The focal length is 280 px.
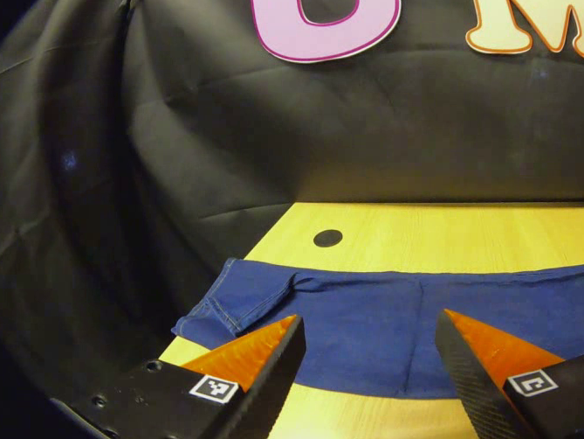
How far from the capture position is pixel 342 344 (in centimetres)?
29.3

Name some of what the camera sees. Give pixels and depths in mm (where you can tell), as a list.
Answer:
- jeans [470,311]
- table [505,233]: 355 mm

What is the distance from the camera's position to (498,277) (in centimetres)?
29.0

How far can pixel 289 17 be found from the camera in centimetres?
37.8

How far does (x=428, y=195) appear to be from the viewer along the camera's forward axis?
0.48m

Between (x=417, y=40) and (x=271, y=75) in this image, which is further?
(x=271, y=75)

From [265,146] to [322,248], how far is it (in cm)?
27.1

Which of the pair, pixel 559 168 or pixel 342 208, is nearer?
pixel 559 168

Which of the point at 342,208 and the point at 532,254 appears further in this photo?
the point at 342,208

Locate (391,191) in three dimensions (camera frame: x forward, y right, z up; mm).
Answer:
(506, 189, 62)

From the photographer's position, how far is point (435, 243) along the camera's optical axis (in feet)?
1.31

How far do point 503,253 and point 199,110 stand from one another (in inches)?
27.16

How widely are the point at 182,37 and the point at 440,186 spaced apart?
26.79 inches

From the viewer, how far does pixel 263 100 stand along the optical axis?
50.7 centimetres

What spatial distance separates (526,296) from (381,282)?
0.20 meters

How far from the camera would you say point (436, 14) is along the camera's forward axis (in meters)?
0.27

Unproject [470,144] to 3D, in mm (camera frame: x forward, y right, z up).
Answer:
(375, 289, 141)

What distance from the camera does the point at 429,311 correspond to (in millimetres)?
294
